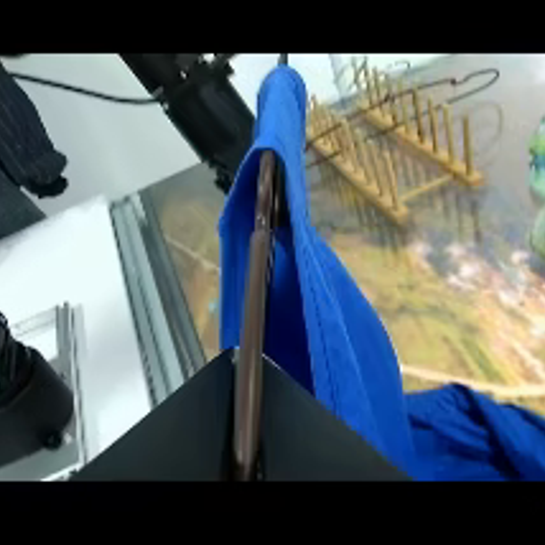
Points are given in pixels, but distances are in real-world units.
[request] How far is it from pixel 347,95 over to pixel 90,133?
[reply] 0.485 m
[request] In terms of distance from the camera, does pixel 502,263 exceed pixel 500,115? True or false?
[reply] False
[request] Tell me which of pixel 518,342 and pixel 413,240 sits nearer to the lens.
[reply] Pixel 518,342
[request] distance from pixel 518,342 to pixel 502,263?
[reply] 0.118 m
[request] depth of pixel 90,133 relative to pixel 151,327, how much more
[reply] 0.338 m
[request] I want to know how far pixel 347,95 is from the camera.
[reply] 1.116 m
